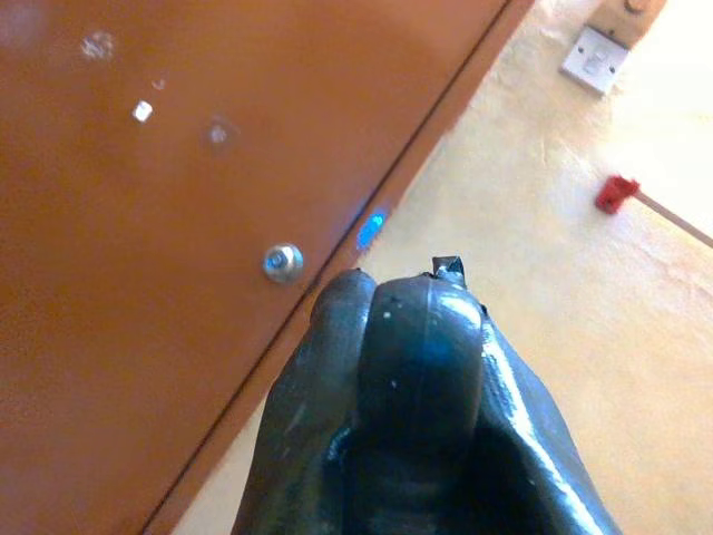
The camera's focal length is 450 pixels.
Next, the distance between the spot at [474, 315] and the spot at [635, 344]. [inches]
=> 29.3
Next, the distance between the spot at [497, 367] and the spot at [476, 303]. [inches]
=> 0.4
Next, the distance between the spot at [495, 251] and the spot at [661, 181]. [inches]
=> 11.4
